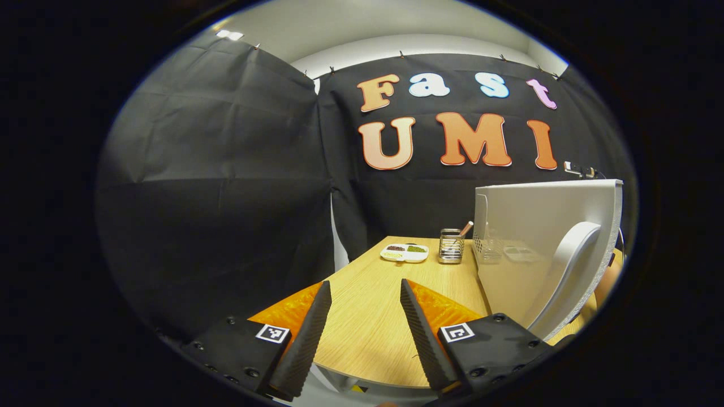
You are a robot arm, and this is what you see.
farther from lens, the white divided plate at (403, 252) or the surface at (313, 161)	The surface at (313, 161).
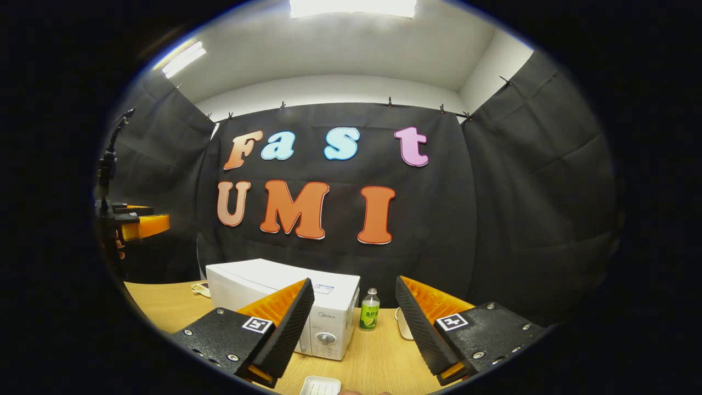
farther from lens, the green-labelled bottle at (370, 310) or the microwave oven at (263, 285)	The green-labelled bottle.
